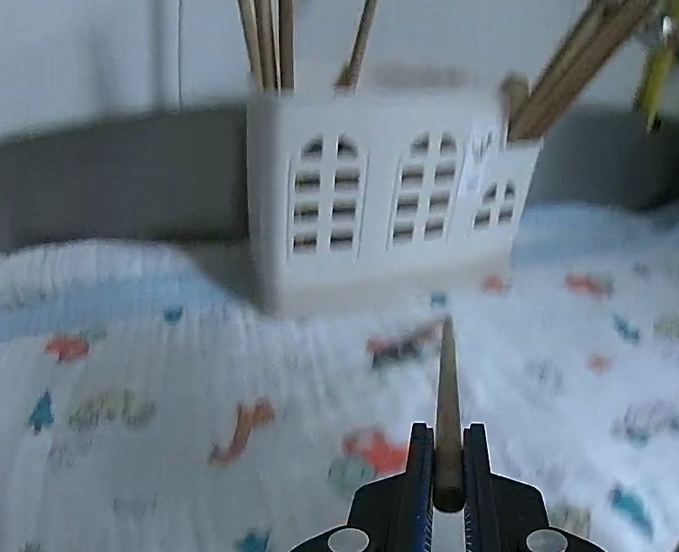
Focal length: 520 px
Which lies at the greater depth: the white caddy at column 392, row 209 or the surface at column 380, row 414?
Answer:
the white caddy at column 392, row 209
Estimate how far from the lens the soft printed cloth at column 24, row 437 is.
Answer:
~23.4 centimetres
Find the distance between the surface at column 48, row 371 and the camera.
Answer:
~27.8 centimetres
Nearer to camera: the surface at column 438, row 33, or the surface at column 206, row 497?
Answer:
the surface at column 206, row 497
